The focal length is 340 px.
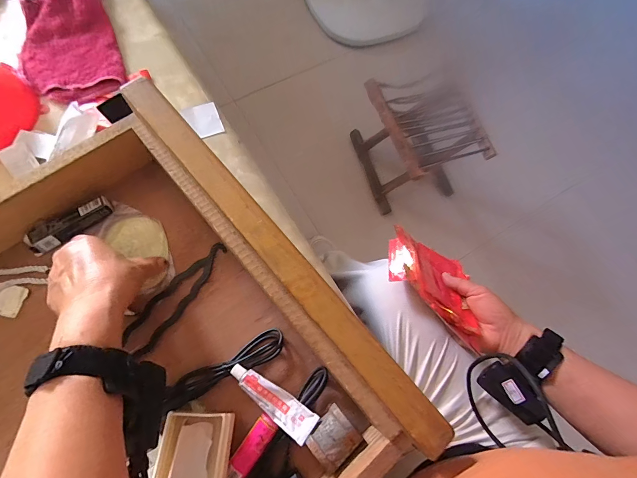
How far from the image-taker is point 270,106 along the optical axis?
1240 millimetres

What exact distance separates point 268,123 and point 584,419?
3.904 feet

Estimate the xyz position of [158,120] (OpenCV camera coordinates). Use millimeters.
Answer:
(-163, -120, 341)

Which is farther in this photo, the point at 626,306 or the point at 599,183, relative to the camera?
the point at 626,306

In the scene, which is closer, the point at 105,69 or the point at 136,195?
the point at 136,195

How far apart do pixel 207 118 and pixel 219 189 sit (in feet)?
0.70

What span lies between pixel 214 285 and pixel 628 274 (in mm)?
1288

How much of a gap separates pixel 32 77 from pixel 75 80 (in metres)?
0.06

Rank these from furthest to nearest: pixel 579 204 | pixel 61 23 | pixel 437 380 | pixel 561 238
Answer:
pixel 561 238
pixel 579 204
pixel 61 23
pixel 437 380

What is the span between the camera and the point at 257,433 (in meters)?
0.33

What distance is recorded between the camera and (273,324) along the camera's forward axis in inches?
15.00

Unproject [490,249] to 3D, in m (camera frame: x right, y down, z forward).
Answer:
(0.635, 0.039, 1.237)

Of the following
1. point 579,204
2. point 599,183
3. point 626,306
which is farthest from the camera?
point 626,306

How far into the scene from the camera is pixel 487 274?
4.269 feet

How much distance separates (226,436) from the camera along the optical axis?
1.028ft

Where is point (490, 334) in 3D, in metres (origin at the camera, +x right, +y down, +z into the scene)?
(0.218, 0.121, 0.426)

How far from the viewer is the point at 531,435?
1.356 ft

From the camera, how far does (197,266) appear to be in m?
0.39

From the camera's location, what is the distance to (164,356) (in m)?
0.35

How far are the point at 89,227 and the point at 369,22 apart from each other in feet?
4.38

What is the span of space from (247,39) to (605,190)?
3.976ft

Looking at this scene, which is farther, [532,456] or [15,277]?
[15,277]

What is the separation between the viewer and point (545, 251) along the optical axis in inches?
44.67
